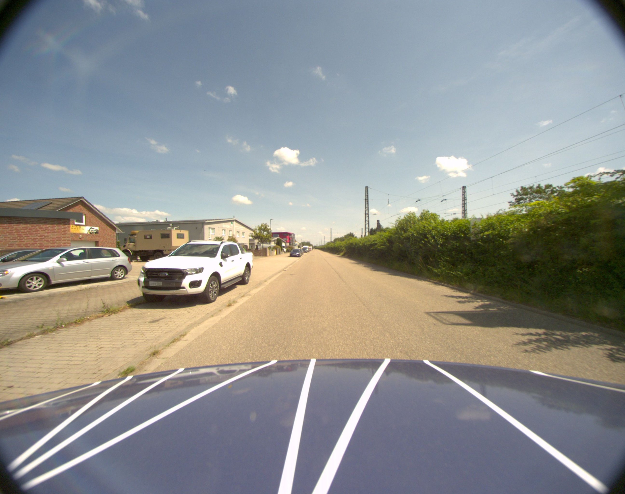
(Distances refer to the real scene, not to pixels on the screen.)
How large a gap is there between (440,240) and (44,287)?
14741mm

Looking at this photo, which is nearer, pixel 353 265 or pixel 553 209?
pixel 553 209

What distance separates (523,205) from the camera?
128ft

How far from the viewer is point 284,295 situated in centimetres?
781

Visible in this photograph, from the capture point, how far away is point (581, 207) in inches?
180

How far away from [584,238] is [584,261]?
49 cm

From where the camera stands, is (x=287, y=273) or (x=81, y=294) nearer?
(x=81, y=294)

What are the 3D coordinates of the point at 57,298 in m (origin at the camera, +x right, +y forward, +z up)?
(-7.87, 6.73, -1.50)

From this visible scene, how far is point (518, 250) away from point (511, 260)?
1.09 feet

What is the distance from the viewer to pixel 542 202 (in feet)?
115

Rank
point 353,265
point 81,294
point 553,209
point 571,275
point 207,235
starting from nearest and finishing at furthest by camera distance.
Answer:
point 571,275 → point 553,209 → point 81,294 → point 353,265 → point 207,235

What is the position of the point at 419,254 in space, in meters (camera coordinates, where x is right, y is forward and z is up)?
(5.30, 11.01, -0.26)

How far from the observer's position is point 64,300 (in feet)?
21.3

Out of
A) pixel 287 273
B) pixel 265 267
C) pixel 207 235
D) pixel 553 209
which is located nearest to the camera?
pixel 553 209

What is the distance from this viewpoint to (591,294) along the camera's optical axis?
4435 mm

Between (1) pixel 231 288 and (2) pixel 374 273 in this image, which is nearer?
(1) pixel 231 288

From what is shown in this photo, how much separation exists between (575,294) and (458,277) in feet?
11.4

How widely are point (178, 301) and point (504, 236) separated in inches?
362

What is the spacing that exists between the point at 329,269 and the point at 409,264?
592 centimetres

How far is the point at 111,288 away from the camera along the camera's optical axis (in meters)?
8.35

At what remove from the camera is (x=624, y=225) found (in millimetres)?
4040

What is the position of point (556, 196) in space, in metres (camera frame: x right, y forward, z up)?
(38.38, 34.63, 8.33)

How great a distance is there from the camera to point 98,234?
22.6 metres
